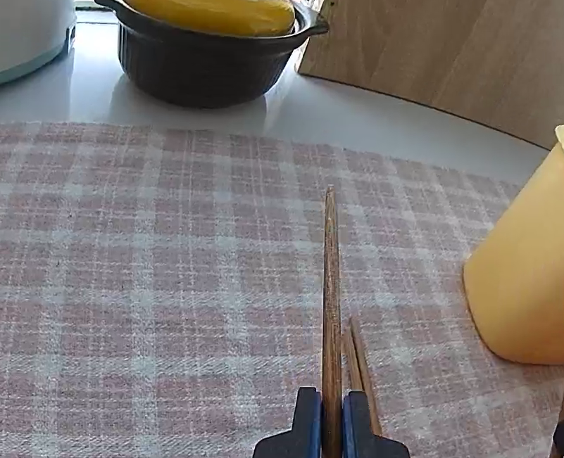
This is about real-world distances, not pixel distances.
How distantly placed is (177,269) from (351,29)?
317 millimetres

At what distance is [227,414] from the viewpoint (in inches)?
7.48

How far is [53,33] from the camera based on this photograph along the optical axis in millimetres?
315

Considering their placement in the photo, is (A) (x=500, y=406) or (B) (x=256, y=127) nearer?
(A) (x=500, y=406)

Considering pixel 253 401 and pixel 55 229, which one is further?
pixel 55 229

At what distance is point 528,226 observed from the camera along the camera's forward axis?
0.770ft

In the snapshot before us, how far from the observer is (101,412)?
0.564ft

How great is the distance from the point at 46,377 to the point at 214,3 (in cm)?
26.7

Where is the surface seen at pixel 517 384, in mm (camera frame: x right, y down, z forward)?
(160, 103, 250)

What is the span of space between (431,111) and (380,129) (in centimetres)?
12.1

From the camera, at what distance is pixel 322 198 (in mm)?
313

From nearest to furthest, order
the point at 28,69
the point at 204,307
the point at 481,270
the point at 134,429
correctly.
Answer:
the point at 134,429 → the point at 204,307 → the point at 481,270 → the point at 28,69

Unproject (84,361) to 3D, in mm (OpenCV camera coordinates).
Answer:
(-96, 60, 185)

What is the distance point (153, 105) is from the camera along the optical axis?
33.3 centimetres

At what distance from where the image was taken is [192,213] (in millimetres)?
266

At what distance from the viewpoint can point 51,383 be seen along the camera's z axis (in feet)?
0.568

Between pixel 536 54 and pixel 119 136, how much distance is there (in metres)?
0.490

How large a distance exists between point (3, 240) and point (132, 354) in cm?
10.5

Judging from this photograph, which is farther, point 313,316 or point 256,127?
point 256,127

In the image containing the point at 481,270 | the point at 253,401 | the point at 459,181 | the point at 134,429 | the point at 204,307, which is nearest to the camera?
the point at 134,429

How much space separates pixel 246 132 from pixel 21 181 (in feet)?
0.577

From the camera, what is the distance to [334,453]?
4.10 inches

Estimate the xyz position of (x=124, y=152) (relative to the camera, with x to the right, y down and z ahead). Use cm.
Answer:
(-10.9, -5.5, 28.5)
